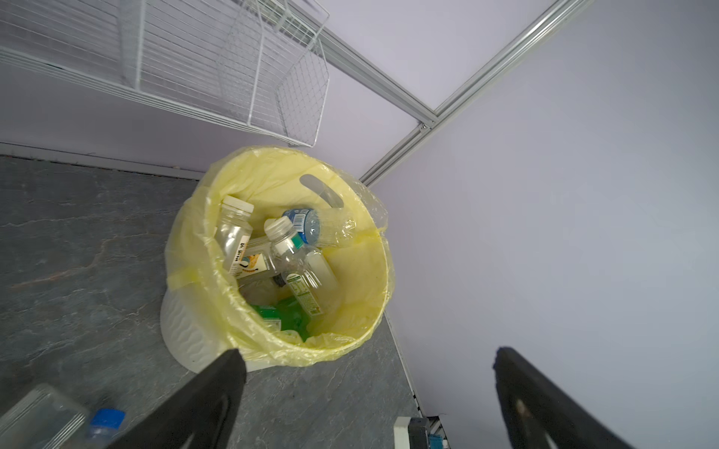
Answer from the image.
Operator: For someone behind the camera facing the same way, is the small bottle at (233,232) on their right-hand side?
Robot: no
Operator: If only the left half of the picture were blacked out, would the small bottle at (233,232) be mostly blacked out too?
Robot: yes
